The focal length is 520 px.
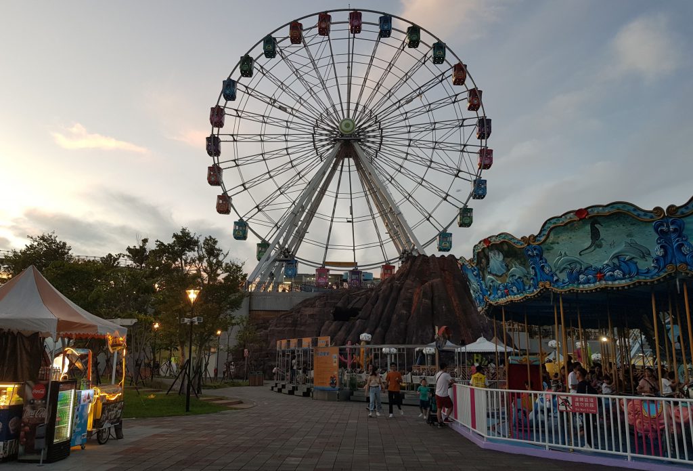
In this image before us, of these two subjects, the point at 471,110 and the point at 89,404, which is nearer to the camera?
the point at 89,404

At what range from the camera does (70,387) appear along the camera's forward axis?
966 centimetres

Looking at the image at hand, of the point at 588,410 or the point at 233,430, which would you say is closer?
the point at 588,410

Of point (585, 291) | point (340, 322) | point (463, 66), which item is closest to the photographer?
point (585, 291)

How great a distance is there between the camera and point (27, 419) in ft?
29.2

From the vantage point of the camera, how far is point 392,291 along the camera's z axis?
43438 mm

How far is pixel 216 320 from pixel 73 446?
18213 mm

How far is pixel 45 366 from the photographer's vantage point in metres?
15.0

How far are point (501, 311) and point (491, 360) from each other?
23.0 meters

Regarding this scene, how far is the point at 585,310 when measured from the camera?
17891 mm

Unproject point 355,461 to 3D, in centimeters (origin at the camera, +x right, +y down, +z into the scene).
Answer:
(16, 395, 907)

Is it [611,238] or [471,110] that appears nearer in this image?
[611,238]

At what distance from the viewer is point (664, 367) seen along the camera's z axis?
64.8 feet

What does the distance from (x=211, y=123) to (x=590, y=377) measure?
27.9 meters

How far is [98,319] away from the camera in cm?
1148

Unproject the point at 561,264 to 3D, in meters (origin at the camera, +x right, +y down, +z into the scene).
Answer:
(4.93, 0.67, 11.91)

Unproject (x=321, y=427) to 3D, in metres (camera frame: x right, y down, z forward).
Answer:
(-0.67, 5.07, 13.68)

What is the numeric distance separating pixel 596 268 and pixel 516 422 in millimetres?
3770

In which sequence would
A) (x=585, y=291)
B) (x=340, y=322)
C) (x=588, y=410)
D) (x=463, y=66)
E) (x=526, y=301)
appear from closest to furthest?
(x=588, y=410) → (x=585, y=291) → (x=526, y=301) → (x=463, y=66) → (x=340, y=322)

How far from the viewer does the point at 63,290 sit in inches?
1287

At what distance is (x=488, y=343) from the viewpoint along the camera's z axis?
28.0 meters

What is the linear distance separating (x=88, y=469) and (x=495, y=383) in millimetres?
14725

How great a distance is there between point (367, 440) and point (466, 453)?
2.41m
